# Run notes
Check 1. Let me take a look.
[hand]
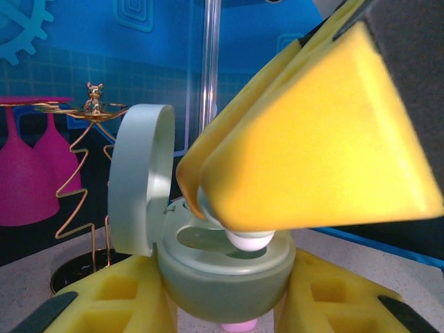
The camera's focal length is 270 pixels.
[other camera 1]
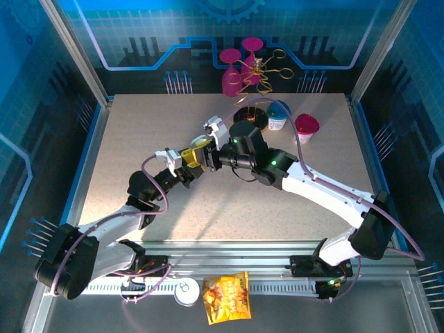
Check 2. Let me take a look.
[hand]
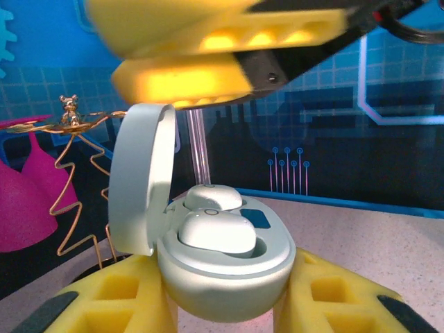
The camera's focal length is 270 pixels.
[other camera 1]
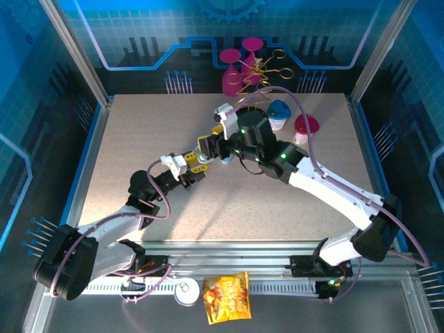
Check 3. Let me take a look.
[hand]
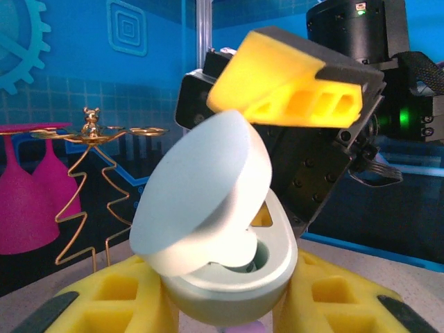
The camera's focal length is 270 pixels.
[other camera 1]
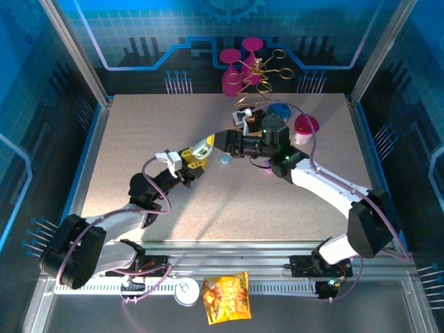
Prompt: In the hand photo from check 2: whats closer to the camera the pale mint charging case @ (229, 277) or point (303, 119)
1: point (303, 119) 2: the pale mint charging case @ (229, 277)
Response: 2

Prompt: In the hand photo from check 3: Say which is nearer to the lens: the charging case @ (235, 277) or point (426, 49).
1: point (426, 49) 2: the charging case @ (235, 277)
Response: 2

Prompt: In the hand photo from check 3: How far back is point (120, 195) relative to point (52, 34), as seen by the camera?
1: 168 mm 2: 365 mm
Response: 1

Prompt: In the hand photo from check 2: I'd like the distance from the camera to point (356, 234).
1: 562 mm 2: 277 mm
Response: 1

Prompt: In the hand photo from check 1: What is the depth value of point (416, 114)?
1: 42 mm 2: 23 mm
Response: 1

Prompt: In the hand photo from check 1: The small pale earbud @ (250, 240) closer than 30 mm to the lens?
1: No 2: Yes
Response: 1

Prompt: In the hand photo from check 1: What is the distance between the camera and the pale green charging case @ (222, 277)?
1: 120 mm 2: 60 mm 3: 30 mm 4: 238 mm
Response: 2

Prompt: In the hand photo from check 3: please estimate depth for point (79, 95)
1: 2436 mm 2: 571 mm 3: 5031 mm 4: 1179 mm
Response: 2

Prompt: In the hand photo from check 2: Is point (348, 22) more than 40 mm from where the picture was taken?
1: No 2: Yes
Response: 2

